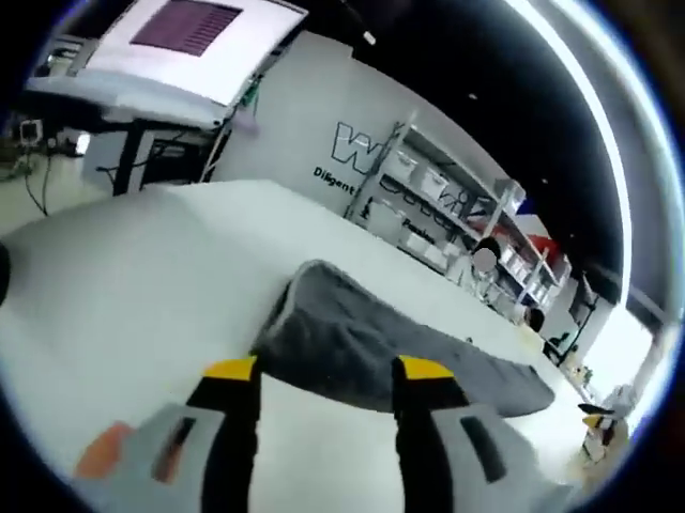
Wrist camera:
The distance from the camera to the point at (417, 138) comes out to 2.2 metres.
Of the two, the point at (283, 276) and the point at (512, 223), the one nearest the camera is the point at (283, 276).
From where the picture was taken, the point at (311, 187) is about 2.7 metres away.
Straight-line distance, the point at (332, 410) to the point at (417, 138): 2.6 metres.
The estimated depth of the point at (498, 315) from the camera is 1.2 metres.
